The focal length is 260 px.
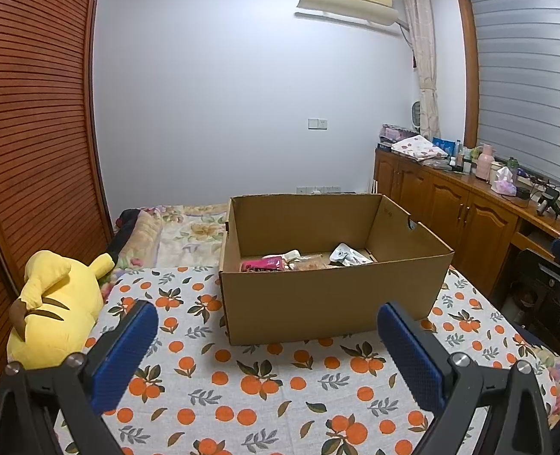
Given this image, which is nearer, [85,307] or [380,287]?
[380,287]

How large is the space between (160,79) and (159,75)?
0.107 ft

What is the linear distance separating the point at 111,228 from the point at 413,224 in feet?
4.364

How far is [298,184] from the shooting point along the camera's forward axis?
7.574 ft

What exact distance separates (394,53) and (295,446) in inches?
107.42

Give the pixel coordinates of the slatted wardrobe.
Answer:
(13, 135)

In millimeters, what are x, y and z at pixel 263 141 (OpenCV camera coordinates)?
(-133, -706, 2077)

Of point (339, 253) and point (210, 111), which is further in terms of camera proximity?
point (210, 111)

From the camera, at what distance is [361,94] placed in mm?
2041

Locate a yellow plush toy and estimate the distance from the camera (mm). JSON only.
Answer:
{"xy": [52, 307], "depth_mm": 392}

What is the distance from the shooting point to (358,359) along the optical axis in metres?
0.299

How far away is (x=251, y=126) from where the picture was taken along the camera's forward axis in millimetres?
2004

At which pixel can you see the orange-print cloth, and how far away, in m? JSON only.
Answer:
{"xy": [253, 405], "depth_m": 0.239}

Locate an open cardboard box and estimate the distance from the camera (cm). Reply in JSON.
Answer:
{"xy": [331, 298], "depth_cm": 29.6}

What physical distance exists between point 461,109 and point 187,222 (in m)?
2.125

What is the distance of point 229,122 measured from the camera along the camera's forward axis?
1956mm

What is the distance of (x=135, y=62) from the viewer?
5.099ft

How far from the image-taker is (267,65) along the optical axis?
71.09 inches

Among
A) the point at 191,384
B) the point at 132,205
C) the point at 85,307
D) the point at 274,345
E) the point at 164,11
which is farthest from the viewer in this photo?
the point at 132,205

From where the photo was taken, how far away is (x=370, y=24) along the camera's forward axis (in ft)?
5.780

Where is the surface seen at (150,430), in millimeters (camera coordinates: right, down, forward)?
(-134, 215, 191)
